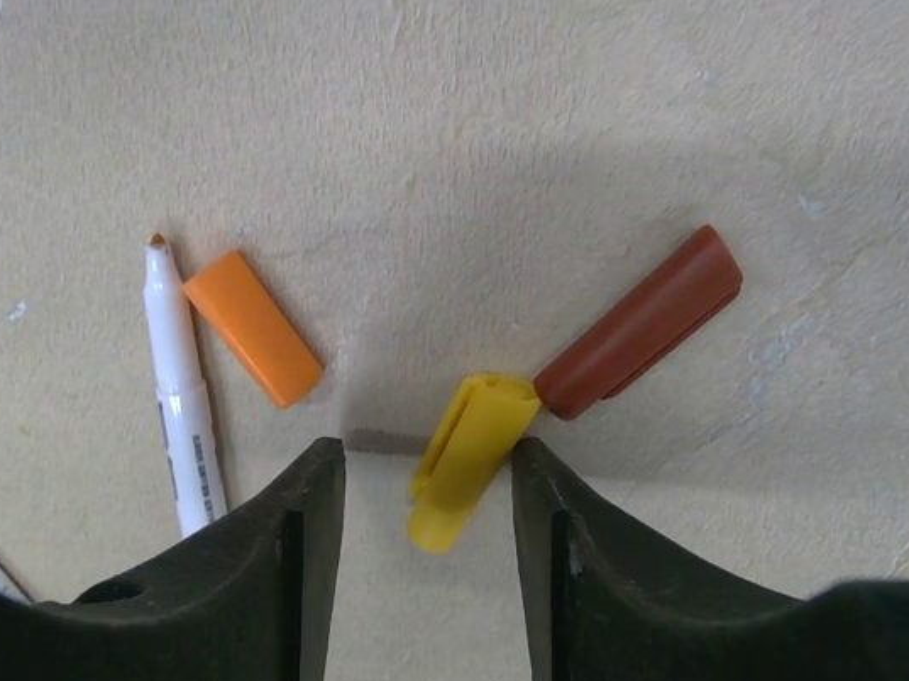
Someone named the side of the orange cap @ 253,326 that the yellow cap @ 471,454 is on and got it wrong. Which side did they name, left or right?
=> left
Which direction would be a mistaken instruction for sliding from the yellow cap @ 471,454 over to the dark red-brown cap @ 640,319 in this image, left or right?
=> left
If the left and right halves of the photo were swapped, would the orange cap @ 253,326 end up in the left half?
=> no
